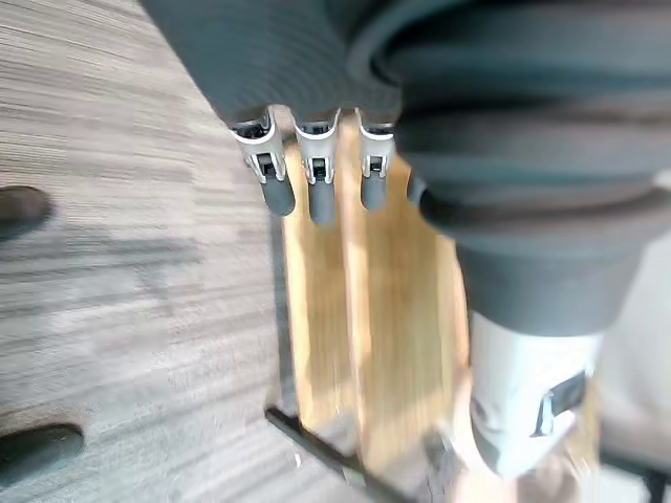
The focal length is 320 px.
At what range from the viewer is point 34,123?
42.8cm

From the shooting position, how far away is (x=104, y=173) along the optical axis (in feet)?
1.569

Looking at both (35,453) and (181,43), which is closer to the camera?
(181,43)

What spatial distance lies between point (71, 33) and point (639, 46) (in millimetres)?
669

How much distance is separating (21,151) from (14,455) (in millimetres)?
397

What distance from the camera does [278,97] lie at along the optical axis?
0.069 metres

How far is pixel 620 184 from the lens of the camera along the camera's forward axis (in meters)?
0.062

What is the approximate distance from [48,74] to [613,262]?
25.68 inches

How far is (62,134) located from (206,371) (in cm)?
42.8

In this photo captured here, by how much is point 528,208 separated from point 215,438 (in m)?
0.684

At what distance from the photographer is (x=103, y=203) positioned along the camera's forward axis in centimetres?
47.8

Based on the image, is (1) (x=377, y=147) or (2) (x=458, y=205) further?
(1) (x=377, y=147)

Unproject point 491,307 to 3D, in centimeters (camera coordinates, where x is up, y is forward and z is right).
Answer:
(-1.5, 9.6, 4.5)

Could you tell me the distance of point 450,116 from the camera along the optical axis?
0.171ft

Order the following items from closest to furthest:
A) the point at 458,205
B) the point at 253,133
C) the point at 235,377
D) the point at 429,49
the point at 429,49, the point at 458,205, the point at 253,133, the point at 235,377

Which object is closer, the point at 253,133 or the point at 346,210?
the point at 253,133

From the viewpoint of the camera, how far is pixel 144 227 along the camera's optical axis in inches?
20.13

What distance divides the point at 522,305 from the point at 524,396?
0.210 feet

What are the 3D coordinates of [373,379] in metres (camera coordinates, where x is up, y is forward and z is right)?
(-0.175, 0.457, 0.043)

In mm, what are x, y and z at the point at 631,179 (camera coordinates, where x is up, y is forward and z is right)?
(16, 62, 56)

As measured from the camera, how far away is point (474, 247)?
0.068 metres

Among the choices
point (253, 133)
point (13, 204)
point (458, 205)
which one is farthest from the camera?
point (13, 204)

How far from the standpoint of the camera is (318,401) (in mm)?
586
